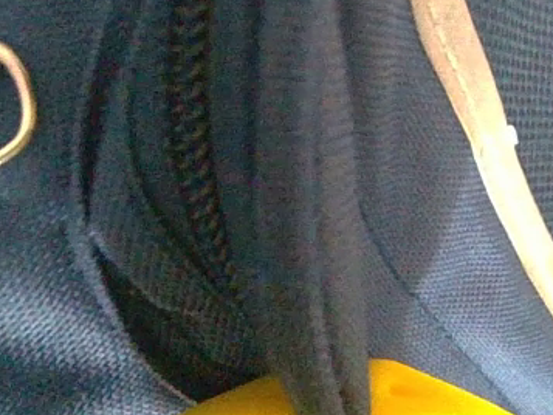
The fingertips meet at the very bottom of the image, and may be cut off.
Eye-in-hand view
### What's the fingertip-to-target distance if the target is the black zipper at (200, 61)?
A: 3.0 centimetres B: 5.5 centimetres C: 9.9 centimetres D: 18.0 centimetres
B

